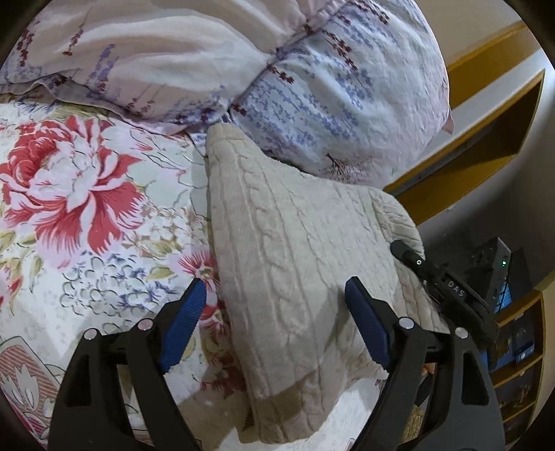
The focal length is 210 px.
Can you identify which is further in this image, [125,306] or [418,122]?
[418,122]

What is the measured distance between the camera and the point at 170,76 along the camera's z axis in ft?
0.38

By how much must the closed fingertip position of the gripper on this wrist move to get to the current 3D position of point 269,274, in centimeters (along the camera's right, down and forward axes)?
(-0.3, -1.0, -2.1)

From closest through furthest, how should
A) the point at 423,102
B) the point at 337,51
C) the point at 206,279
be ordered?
1. the point at 206,279
2. the point at 337,51
3. the point at 423,102

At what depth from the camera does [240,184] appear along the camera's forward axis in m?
0.14

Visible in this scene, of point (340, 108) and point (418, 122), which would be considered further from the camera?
point (418, 122)

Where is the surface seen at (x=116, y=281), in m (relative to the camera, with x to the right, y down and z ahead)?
(-0.081, 0.027, 0.083)

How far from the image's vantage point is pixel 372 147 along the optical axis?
0.978 feet

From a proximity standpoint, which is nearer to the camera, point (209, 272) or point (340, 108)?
point (209, 272)

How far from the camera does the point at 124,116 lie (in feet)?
0.41

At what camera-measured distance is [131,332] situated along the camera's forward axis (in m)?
0.06

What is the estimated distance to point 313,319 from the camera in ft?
0.33

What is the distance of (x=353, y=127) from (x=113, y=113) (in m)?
0.28

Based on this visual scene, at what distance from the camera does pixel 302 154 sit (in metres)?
0.28

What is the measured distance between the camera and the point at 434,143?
533 millimetres

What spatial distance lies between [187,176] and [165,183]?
0.91 inches

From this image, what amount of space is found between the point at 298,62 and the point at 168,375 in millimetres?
294

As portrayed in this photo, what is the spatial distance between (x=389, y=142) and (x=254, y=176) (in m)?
0.27

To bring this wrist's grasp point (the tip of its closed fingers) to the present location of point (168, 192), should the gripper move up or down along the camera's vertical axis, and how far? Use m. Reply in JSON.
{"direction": "up", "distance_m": 0.059}

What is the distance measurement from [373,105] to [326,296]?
0.27 meters

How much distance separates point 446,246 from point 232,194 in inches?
143.24

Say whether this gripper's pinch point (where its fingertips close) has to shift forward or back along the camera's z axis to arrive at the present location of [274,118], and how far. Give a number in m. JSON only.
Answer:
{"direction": "forward", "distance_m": 0.096}

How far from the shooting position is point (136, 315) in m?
0.08

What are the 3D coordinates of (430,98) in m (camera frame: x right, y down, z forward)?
(0.274, -0.229, 0.252)

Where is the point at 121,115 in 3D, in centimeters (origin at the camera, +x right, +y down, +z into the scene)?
(-12.5, -9.1, 12.1)

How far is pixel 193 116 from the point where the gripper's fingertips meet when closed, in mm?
164

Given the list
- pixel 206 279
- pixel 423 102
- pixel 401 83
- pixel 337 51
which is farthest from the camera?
pixel 423 102
